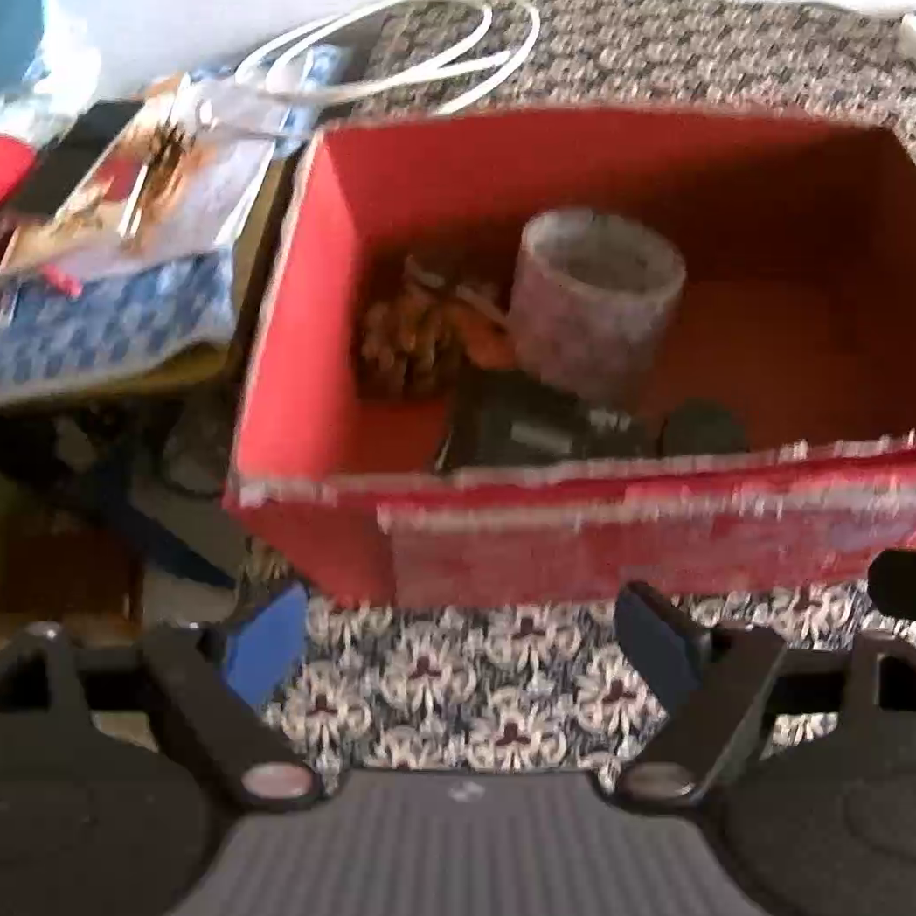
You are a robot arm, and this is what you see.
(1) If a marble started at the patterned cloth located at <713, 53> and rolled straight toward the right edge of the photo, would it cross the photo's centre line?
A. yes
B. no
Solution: B
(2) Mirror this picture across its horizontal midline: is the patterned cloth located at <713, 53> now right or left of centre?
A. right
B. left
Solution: A
